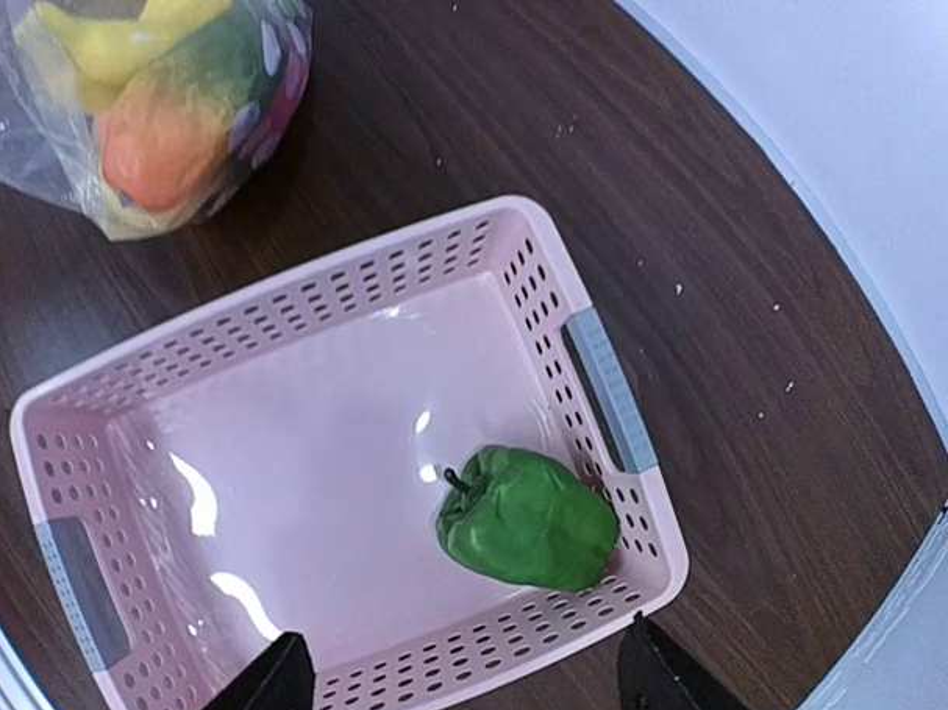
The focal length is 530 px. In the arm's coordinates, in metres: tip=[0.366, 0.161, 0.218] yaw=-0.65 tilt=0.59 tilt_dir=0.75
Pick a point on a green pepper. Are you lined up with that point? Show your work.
Green pepper: at (519, 521)
Where the gripper would land: (424, 529)
Offset right in the picture: about 0.041 m
Offset up in the picture: about 0.009 m
Picture right, in the arm's axes = (cos(yaw), sin(yaw)) = (cos(-0.65), sin(-0.65)) = (0.796, -0.605)
Picture up, in the arm's axes = (-sin(yaw), cos(yaw)) = (0.605, 0.796)
Move = offset right * picture right + offset up * picture up = 0.041 * (0.796, -0.605) + 0.009 * (0.605, 0.796) = (0.038, -0.018) m
Goal = tip + move = (0.366, 0.161) + (0.038, -0.018) = (0.404, 0.143) m
Distance to move = sqrt(0.038^2 + (-0.018)^2) = 0.042 m
Lined up (within 0.02 m)? 0.042 >= 0.02, so no
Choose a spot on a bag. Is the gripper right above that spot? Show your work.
Bag: at (130, 113)
Where the gripper would land: (424, 529)
Offset right in the picture: about -0.132 m
Offset up in the picture: about 0.181 m
Picture right, in the arm's axes = (cos(yaw), sin(yaw)) = (cos(-0.65), sin(-0.65)) = (0.796, -0.605)
Picture up, in the arm's axes = (-sin(yaw), cos(yaw)) = (0.605, 0.796)
Move = offset right * picture right + offset up * picture up = -0.132 * (0.796, -0.605) + 0.181 * (0.605, 0.796) = (0.004, 0.224) m
Goal = tip + move = (0.366, 0.161) + (0.004, 0.224) = (0.370, 0.385) m
Distance to move = sqrt(0.004^2 + 0.224^2) = 0.224 m
Lined up (within 0.02 m)? 0.224 >= 0.02, so no
